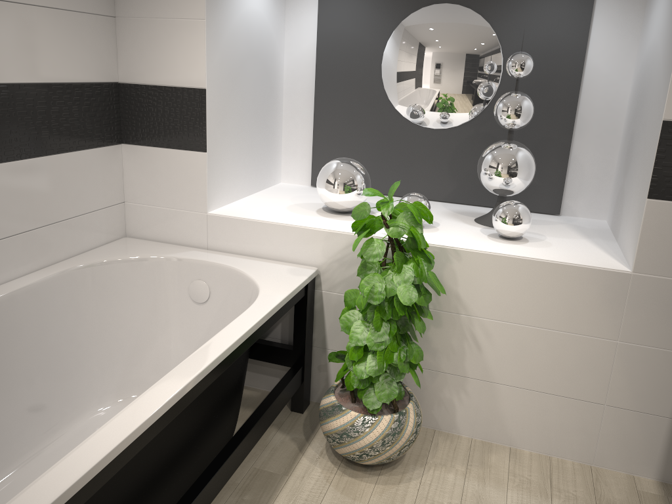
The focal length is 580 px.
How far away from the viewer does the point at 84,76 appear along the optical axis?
96.4 inches

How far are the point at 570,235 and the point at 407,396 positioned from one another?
1.04 meters

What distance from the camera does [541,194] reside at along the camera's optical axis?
2.98 metres

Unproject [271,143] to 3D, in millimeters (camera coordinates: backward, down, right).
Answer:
(-3245, -499, -361)

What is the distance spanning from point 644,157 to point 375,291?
116 cm

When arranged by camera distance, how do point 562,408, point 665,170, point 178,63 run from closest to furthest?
1. point 665,170
2. point 562,408
3. point 178,63

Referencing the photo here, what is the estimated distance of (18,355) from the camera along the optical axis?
7.09ft

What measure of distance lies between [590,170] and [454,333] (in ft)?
3.82

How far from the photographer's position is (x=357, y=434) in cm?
217

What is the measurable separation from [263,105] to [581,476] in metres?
2.27

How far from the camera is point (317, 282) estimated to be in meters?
2.58

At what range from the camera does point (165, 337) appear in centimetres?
265

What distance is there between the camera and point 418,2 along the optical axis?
2.94m

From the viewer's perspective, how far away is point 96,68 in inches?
98.6

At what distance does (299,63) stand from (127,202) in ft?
3.97

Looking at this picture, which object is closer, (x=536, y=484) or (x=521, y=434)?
(x=536, y=484)

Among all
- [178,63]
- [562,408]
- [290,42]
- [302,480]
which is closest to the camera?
[302,480]

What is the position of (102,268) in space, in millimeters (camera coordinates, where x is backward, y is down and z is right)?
(-2501, 151, -1003)

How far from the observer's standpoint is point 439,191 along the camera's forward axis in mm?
3140

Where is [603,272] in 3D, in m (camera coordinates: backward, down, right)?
(-2.19, 0.15, 1.01)

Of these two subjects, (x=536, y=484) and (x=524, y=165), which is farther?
(x=524, y=165)

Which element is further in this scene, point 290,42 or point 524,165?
point 290,42

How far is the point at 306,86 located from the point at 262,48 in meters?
0.36
